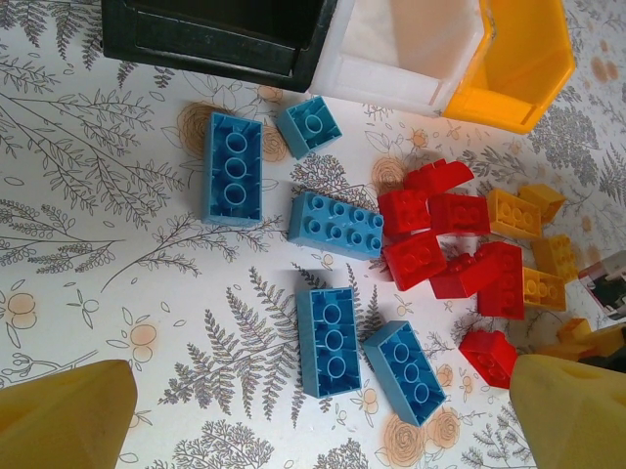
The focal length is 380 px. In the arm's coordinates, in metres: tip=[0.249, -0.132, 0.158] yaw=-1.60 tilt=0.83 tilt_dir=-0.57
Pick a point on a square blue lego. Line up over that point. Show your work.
Square blue lego: pixel (327, 327)
Spot straight below the gripper: (197, 348)
Offset right in the image: about 0.076 m
Offset up in the image: about 0.011 m
Image right, in the arm's axes = (cos(yaw), sin(yaw)) = (cos(-1.60), sin(-1.60)) = (-0.029, -1.000)
Image up, in the arm's axes = (-sin(yaw), cos(yaw)) = (1.000, -0.029)
Move = offset right * image right + offset up * image up = 0.076 * (-0.029, -1.000) + 0.011 * (1.000, -0.029) = (0.009, -0.076) m
Goal = tip + move = (0.249, -0.132) + (0.009, -0.076) = (0.258, -0.208) m
Length of the move = sqrt(0.009^2 + (-0.076)^2) = 0.077 m
Lined up before moving (within 0.02 m)? 0.077 >= 0.02, so no
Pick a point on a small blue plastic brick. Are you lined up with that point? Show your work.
Small blue plastic brick: pixel (325, 224)
Spot straight below the gripper: (197, 348)
Offset right in the image: about 0.073 m
Offset up in the image: about 0.077 m
Image right, in the arm's axes = (cos(yaw), sin(yaw)) = (cos(-1.60), sin(-1.60)) = (-0.029, -1.000)
Image up, in the arm's axes = (-sin(yaw), cos(yaw)) = (1.000, -0.029)
Move = offset right * image right + offset up * image up = 0.073 * (-0.029, -1.000) + 0.077 * (1.000, -0.029) = (0.075, -0.075) m
Goal = tip + move = (0.249, -0.132) + (0.075, -0.075) = (0.324, -0.207) m
Length of the move = sqrt(0.075^2 + (-0.075)^2) = 0.106 m
Lined up (within 0.02 m)? 0.106 >= 0.02, so no
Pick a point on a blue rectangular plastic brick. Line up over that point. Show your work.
Blue rectangular plastic brick: pixel (403, 370)
Spot straight below the gripper: (197, 348)
Offset right in the image: about 0.132 m
Offset up in the image: about -0.018 m
Image right, in the arm's axes = (cos(yaw), sin(yaw)) = (cos(-1.60), sin(-1.60)) = (-0.029, -1.000)
Image up, in the arm's axes = (-sin(yaw), cos(yaw)) = (1.000, -0.029)
Move = offset right * image right + offset up * image up = 0.132 * (-0.029, -1.000) + (-0.018) * (1.000, -0.029) = (-0.022, -0.131) m
Goal = tip + move = (0.249, -0.132) + (-0.022, -0.131) = (0.227, -0.263) m
Length of the move = sqrt((-0.022)^2 + (-0.131)^2) = 0.133 m
Lined up before moving (within 0.02 m)? 0.133 >= 0.02, so no
